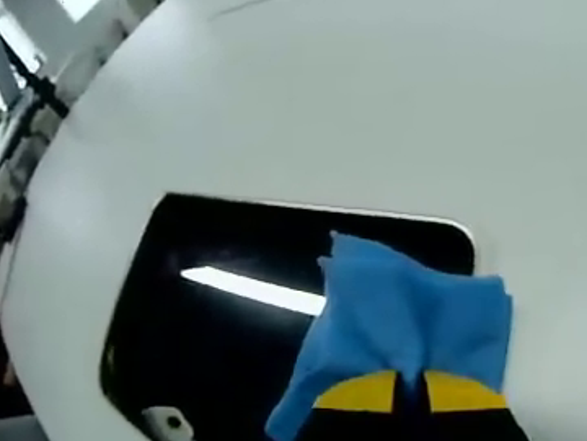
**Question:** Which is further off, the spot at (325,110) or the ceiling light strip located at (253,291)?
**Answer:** The spot at (325,110)

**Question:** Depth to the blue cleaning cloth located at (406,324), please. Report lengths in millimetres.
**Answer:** Approximately 111 millimetres

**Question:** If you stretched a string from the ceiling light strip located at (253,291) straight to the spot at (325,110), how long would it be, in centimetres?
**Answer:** Approximately 12.7 centimetres

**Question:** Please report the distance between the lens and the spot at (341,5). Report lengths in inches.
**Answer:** Approximately 11.8 inches

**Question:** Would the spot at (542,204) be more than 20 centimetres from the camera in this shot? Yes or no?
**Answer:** No

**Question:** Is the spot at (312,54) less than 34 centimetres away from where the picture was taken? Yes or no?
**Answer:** Yes

